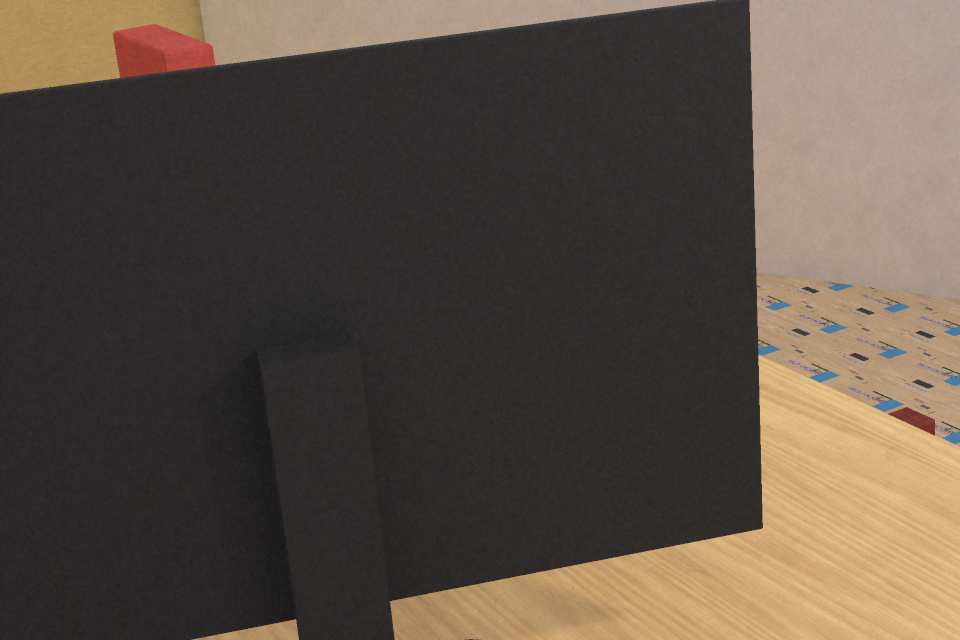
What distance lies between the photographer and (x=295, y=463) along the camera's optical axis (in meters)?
0.901

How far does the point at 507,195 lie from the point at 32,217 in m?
0.260

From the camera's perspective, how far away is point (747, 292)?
3.145 ft

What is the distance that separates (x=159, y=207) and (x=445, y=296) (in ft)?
0.555

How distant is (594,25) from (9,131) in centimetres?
31.9

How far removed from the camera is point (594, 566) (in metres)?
1.194

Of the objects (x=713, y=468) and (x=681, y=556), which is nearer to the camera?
(x=713, y=468)

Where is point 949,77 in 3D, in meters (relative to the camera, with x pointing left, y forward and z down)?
(-1.112, 3.779, -0.574)

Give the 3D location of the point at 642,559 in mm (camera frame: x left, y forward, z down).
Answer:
(-122, 1197, 180)

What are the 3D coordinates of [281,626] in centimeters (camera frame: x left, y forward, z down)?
(14.3, 115.3, 22.1)

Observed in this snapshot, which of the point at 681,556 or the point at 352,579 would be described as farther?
the point at 681,556

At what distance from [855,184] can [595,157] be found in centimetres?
323.5

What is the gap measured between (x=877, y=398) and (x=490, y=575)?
2.624 m

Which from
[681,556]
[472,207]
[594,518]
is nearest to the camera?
[472,207]

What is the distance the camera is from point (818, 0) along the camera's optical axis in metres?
3.898

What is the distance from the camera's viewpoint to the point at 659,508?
0.996 m

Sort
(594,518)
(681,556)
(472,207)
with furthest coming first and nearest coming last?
(681,556), (594,518), (472,207)

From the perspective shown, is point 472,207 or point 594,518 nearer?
point 472,207

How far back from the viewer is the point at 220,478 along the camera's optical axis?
922 mm

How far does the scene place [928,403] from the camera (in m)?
3.419

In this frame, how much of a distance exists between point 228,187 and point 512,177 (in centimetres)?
15.9

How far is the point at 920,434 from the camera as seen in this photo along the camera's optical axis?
4.432 ft

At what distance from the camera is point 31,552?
911mm
